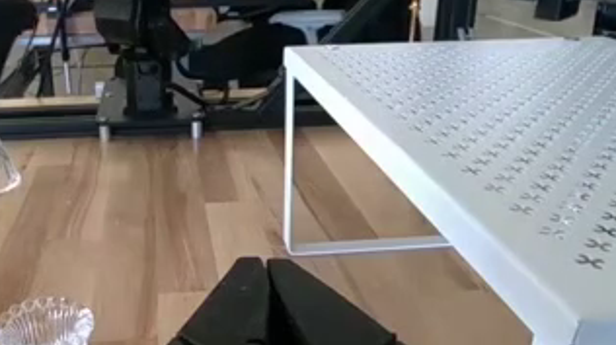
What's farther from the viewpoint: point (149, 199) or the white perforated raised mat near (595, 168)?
point (149, 199)
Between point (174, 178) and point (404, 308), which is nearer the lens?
point (404, 308)
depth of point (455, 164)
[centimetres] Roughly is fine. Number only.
24
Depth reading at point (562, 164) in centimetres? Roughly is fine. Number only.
25
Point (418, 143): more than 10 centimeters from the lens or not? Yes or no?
yes
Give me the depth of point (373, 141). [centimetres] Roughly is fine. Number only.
27
